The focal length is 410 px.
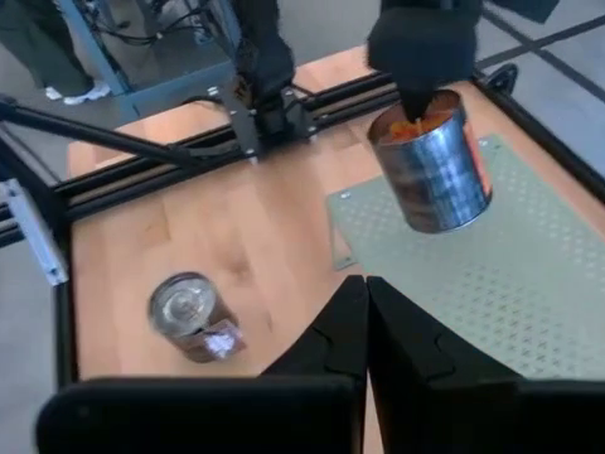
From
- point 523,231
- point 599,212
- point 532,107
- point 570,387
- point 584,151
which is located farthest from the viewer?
point 532,107

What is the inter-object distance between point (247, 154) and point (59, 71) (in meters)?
1.990

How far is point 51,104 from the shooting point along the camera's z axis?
225.6 cm

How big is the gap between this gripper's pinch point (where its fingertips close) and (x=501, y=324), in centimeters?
30.4

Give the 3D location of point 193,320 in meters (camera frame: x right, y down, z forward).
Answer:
(-0.112, 0.097, 0.432)

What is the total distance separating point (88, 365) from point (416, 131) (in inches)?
18.77

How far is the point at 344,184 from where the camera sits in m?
0.623

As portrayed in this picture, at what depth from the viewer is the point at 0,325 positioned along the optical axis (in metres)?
1.526

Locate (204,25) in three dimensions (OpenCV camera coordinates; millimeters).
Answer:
(-490, -1018, 2088)

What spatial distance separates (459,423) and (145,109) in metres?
2.155

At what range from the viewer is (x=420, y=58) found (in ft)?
0.748

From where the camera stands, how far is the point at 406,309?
82 millimetres

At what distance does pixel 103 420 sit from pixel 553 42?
2.680 m

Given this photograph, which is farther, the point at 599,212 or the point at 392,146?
the point at 599,212

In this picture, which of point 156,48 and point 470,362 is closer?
point 470,362

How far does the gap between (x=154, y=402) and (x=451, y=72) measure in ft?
0.791

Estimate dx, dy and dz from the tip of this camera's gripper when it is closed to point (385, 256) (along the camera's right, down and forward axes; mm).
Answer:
(62, 11, 280)

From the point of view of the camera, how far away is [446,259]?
0.396m

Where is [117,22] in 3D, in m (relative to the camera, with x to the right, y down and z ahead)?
(-1.079, -1.203, 2.451)

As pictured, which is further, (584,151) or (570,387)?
(584,151)

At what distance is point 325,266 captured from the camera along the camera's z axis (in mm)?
546

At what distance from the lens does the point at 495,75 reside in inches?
26.59

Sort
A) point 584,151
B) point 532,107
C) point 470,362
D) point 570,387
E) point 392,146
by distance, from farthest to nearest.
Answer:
point 532,107 > point 584,151 > point 392,146 > point 470,362 > point 570,387

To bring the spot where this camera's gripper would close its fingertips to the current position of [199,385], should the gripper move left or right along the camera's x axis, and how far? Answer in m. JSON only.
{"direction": "left", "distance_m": 0.027}

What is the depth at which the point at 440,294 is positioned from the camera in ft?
1.238

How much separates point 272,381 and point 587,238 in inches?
17.63

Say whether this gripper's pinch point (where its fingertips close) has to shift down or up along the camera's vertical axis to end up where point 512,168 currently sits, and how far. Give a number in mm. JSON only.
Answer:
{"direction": "up", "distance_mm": 84}
